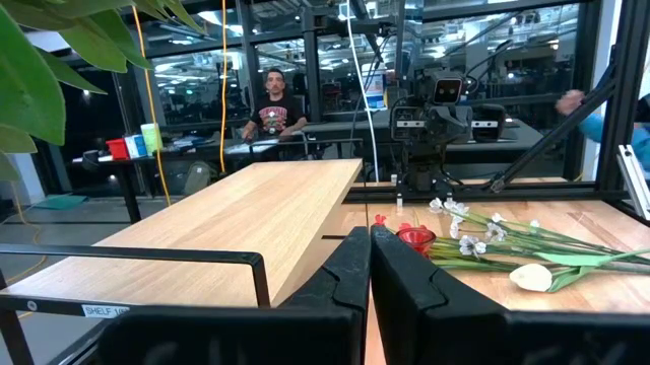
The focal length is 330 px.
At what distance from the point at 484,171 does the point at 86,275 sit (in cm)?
98.8

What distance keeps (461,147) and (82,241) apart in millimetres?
3082

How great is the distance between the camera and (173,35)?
10.961ft

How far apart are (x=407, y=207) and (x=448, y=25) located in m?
2.771

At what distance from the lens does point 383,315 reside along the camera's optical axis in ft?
0.275

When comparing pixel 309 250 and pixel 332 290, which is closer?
pixel 332 290

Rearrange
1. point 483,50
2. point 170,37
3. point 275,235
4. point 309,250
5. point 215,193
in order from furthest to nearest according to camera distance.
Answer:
point 170,37
point 483,50
point 215,193
point 275,235
point 309,250

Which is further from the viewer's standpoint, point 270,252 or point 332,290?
point 270,252

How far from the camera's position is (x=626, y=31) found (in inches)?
22.81

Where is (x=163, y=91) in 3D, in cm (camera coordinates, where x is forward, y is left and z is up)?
(345.1, 174.2, 99.6)

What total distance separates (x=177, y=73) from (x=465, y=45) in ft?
9.336

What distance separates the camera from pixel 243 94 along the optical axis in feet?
11.164

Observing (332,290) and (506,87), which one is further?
(506,87)

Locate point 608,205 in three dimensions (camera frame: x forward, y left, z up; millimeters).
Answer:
(648, -560, -39)

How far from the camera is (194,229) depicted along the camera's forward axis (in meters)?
0.338

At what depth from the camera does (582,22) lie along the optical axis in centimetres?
276.2

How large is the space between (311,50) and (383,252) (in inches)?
45.58

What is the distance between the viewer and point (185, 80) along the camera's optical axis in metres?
3.413

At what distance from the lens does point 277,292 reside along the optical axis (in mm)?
214

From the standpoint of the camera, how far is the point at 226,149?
209.2 cm

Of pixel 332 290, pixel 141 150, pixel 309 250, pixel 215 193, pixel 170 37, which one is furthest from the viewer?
pixel 170 37

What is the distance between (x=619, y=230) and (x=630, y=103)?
249 mm

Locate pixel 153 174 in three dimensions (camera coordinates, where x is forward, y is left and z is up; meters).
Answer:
(3.228, 1.717, 0.108)
